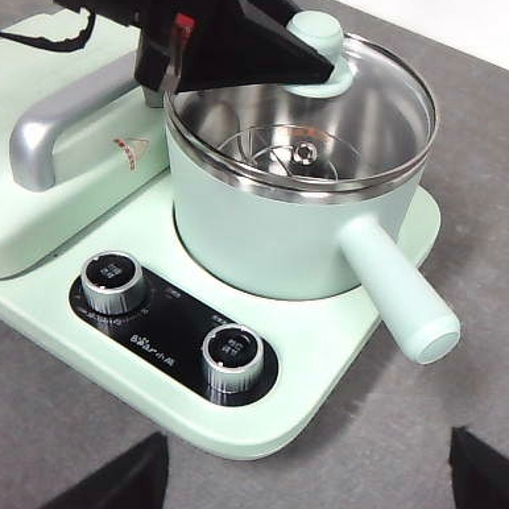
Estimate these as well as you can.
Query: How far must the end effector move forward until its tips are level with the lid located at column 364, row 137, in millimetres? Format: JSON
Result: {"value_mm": 297}
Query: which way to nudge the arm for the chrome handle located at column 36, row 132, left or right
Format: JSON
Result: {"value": "left"}
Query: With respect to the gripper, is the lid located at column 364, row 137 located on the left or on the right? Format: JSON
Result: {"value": "right"}
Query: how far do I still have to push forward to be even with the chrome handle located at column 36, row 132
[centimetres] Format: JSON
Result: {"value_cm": 24.6}
